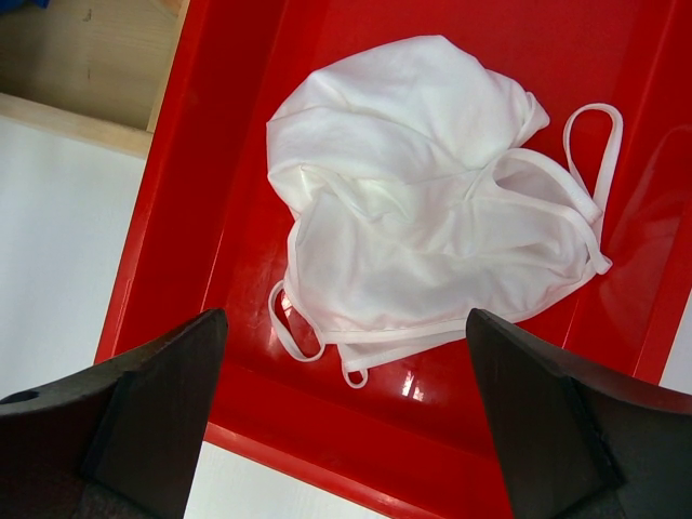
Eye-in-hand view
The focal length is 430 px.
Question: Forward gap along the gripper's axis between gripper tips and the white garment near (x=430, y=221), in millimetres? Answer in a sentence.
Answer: The forward distance from the fingertips along the gripper's axis to the white garment near (x=430, y=221) is 103 mm.

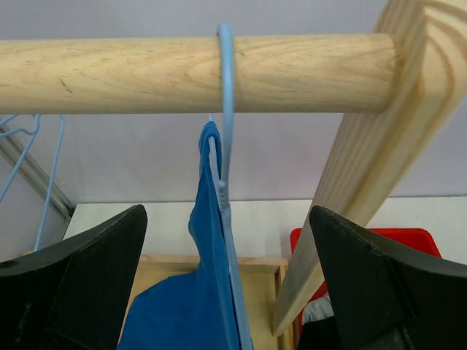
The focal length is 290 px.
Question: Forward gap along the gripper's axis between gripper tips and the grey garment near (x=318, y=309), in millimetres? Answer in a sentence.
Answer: The forward distance from the fingertips along the gripper's axis to the grey garment near (x=318, y=309) is 60 mm.

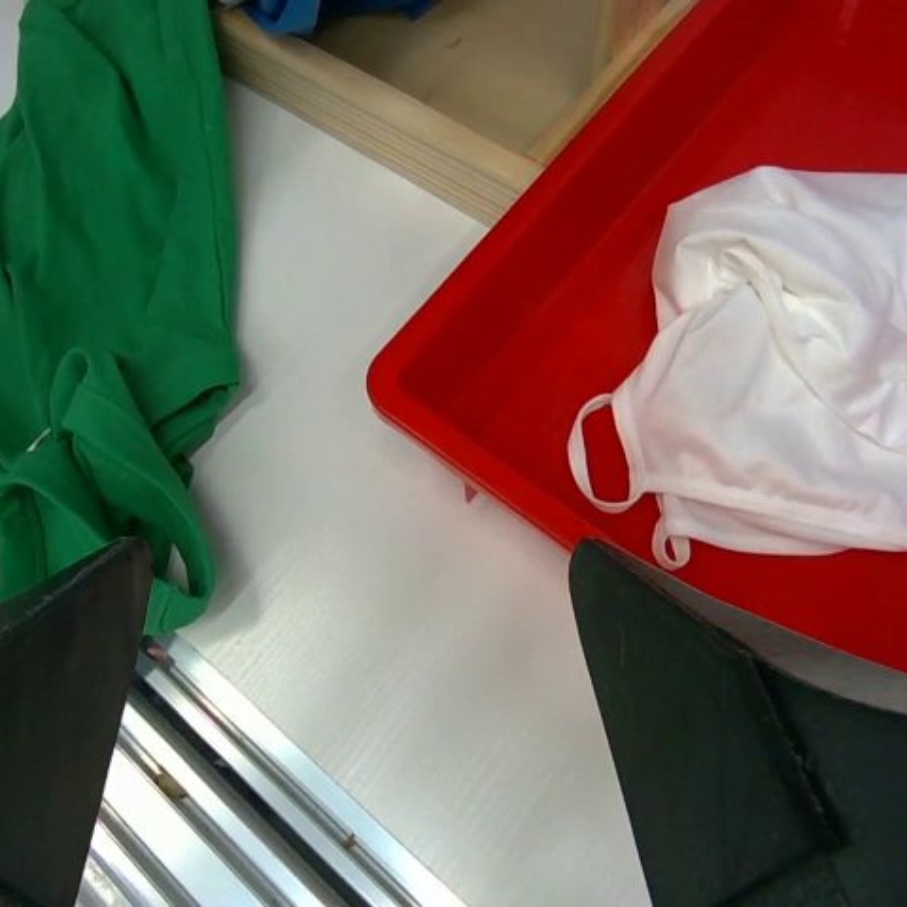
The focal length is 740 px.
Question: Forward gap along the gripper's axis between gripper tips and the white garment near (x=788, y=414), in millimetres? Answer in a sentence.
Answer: The forward distance from the fingertips along the gripper's axis to the white garment near (x=788, y=414) is 150 mm.

